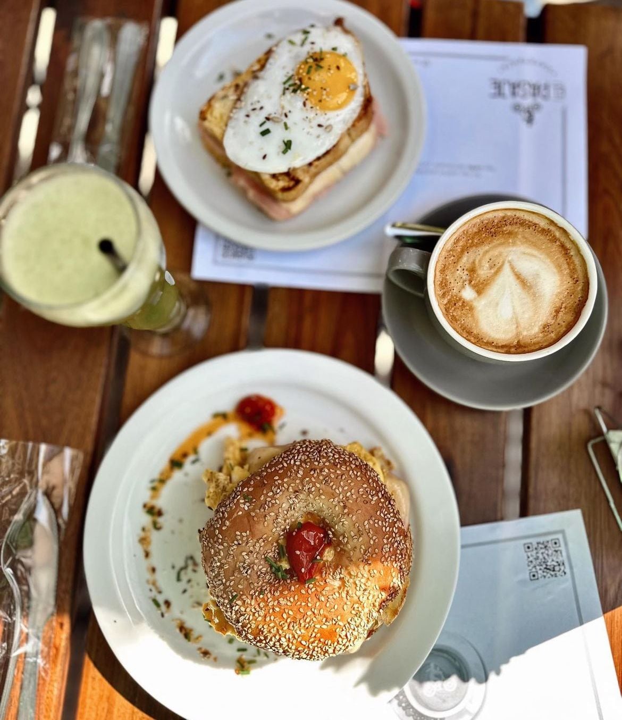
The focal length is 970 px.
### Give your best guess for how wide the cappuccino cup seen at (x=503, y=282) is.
9.1 centimeters.

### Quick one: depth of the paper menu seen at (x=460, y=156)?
65.1 centimeters.

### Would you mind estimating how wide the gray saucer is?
13.1 centimeters.

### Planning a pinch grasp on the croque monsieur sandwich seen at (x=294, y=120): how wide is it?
11.8 centimeters.

